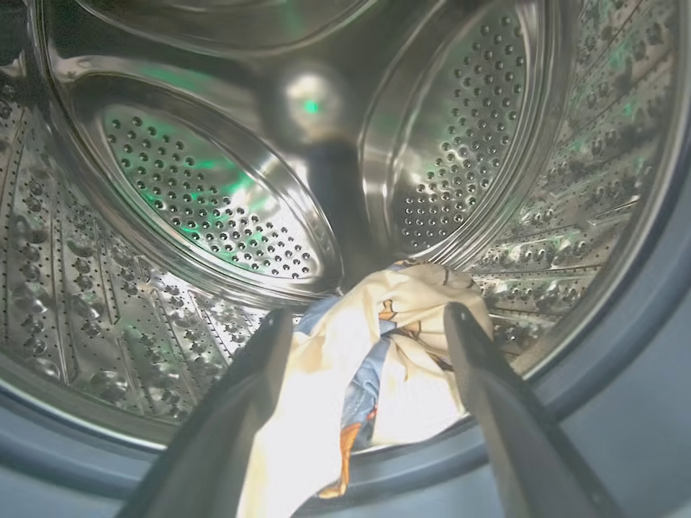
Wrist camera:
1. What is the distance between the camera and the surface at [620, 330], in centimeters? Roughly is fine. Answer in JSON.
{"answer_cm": 13}
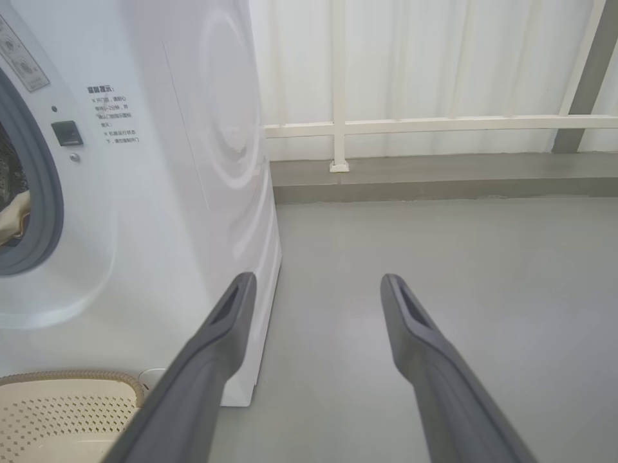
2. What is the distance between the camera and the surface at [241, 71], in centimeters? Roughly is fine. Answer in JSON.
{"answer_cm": 52}
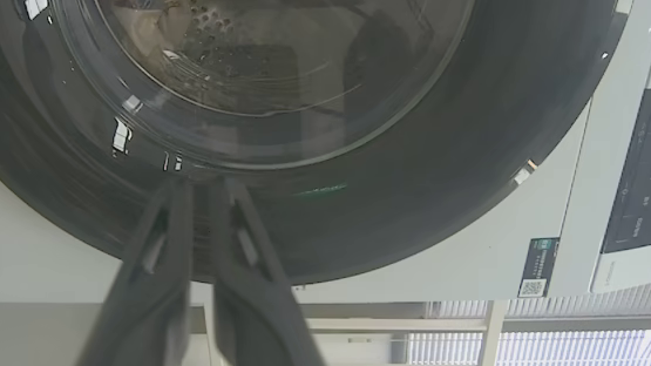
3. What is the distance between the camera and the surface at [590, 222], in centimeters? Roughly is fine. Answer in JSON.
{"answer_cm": 52}
